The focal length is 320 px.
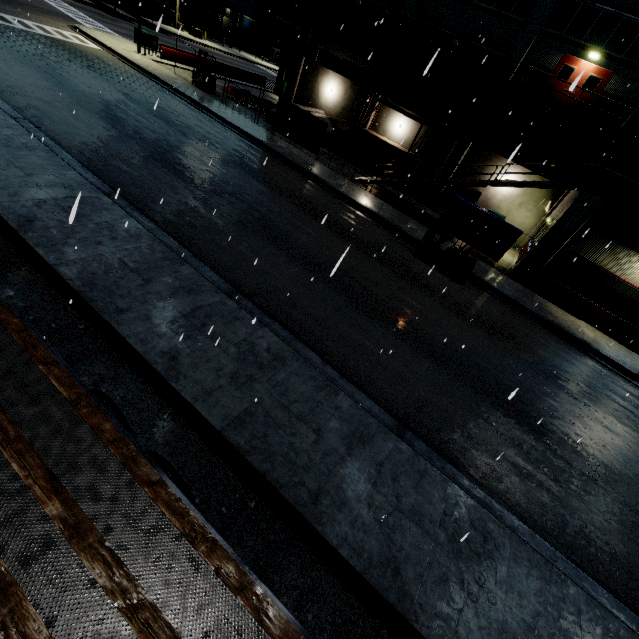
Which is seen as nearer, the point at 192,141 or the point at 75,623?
the point at 75,623

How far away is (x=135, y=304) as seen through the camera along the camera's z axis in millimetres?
6543

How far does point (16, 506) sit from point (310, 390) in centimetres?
446

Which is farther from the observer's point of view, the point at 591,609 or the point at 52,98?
the point at 52,98

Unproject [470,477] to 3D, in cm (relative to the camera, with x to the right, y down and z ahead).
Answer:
(314, 329, 664)

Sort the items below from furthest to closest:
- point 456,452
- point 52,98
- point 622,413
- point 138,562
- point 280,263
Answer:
point 52,98
point 622,413
point 280,263
point 456,452
point 138,562

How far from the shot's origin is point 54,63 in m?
16.8

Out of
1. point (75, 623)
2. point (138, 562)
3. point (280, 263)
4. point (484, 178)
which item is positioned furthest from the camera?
point (484, 178)

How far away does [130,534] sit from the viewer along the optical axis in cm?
300

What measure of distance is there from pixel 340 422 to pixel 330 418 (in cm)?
21

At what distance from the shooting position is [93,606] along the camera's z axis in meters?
2.59

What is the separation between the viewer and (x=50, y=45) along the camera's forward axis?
744 inches

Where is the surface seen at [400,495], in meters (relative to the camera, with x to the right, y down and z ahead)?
(1.41, 3.06, 5.55)

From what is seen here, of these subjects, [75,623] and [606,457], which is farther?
[606,457]

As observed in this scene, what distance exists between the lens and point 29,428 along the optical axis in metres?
3.32

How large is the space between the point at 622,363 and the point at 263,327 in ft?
52.2

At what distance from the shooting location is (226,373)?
20.0ft

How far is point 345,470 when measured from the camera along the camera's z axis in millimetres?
5527

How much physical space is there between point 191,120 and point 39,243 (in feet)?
49.0

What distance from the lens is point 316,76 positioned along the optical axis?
27109mm

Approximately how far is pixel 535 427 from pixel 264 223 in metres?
10.8

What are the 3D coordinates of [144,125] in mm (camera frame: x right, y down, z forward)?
(-8167, -9051, 14891)

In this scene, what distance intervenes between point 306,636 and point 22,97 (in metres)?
18.7
